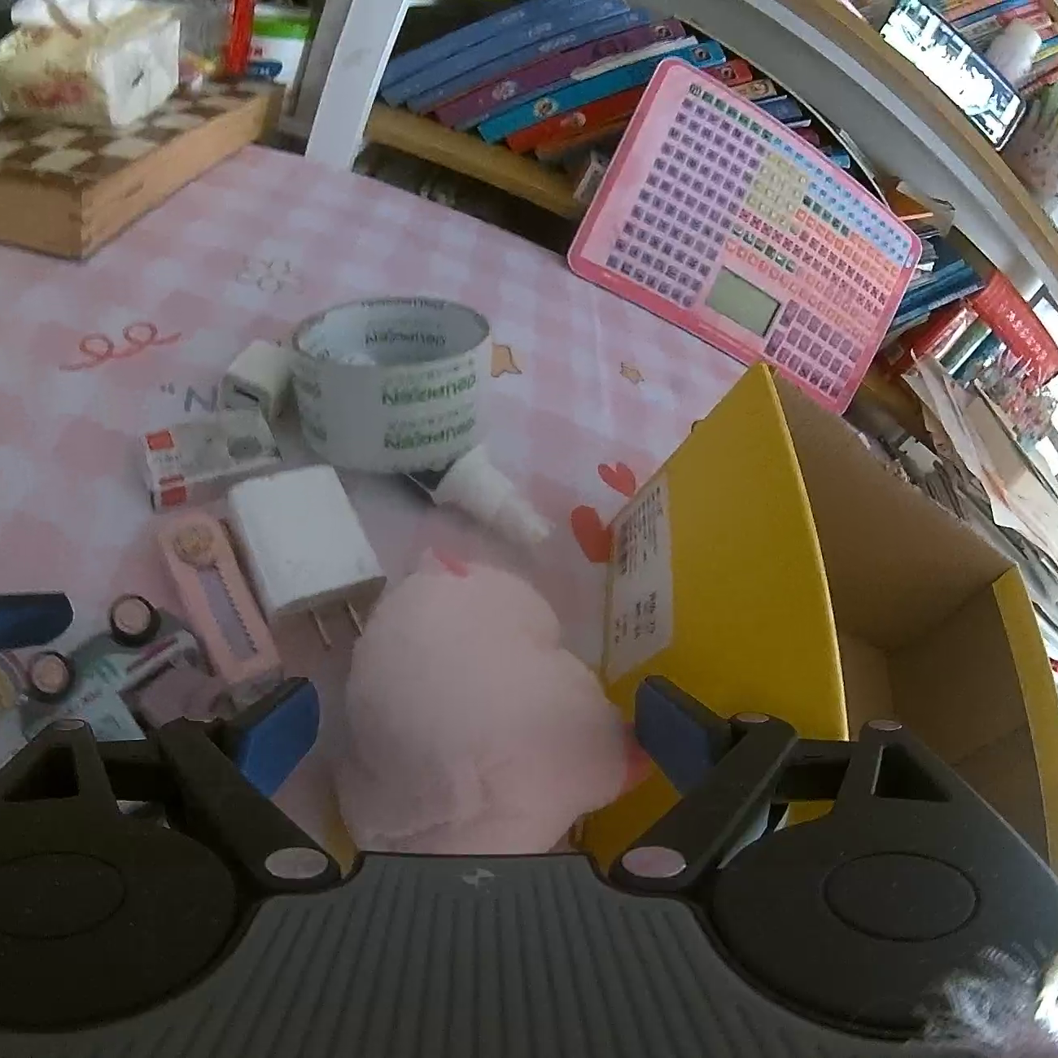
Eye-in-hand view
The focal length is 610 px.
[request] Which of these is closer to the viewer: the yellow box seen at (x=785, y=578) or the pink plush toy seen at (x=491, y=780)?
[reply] The pink plush toy sits closer.
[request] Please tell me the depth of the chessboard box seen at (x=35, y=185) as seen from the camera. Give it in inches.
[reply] Looks like 9.0 in.
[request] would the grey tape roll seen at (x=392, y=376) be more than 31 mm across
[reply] Yes.
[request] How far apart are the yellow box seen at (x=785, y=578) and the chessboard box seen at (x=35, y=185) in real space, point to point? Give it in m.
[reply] I get 0.404 m.
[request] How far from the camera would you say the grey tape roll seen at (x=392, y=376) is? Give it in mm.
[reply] The depth is 208 mm.
